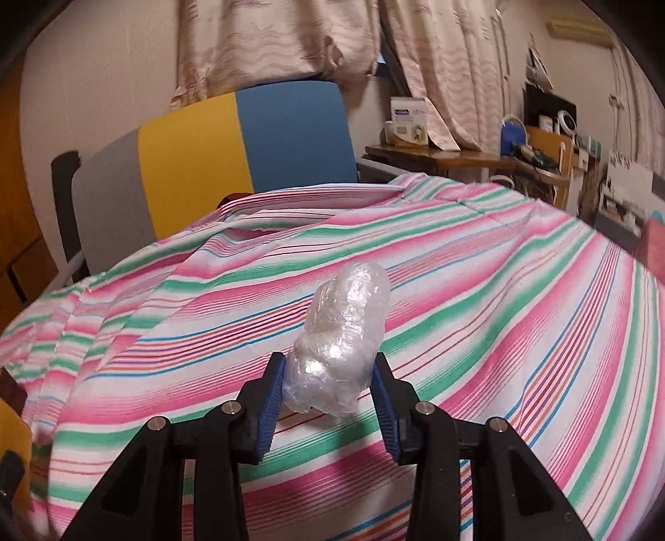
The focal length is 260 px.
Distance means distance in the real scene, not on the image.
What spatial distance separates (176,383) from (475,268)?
29.2 cm

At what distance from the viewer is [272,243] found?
0.322 metres

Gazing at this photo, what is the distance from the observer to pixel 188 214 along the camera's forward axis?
2.410 ft

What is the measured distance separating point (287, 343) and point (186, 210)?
758mm

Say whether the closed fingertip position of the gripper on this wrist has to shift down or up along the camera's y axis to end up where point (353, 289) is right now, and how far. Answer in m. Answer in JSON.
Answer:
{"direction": "up", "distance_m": 0.037}

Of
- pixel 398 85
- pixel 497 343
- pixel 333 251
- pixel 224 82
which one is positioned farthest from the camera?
pixel 398 85

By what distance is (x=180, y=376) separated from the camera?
0.163 metres

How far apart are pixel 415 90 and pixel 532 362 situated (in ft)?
3.903

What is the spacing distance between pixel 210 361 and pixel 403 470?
0.499ft

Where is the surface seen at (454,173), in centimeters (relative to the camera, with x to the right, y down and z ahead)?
(45.0, -41.1, 74.8)

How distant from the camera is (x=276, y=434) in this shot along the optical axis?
0.129m

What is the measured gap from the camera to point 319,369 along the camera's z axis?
98 mm

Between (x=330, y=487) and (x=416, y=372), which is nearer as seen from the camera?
(x=330, y=487)

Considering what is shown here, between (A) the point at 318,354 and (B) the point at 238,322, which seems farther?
(B) the point at 238,322

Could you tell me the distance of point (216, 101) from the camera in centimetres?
63.9

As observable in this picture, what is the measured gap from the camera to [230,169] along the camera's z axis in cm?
72.0

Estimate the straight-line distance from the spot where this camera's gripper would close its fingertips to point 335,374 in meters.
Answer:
0.032

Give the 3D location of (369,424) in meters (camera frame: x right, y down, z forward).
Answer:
(0.024, 0.075, 0.128)

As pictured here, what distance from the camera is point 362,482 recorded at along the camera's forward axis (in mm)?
100

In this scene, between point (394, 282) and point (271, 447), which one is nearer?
point (271, 447)

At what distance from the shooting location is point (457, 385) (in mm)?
136

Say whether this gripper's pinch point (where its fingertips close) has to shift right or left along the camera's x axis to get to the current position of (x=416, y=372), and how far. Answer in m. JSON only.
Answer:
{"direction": "right", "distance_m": 0.057}

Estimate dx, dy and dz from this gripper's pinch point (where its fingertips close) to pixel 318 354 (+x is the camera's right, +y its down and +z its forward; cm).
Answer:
(-0.4, -1.1, -2.9)

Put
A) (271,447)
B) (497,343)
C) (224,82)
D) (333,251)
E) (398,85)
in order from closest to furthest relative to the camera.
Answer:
(271,447), (497,343), (333,251), (224,82), (398,85)

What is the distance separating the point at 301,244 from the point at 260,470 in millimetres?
234

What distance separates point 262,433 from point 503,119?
1933mm

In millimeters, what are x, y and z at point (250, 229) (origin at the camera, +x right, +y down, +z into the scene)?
(-107, -86, 341)
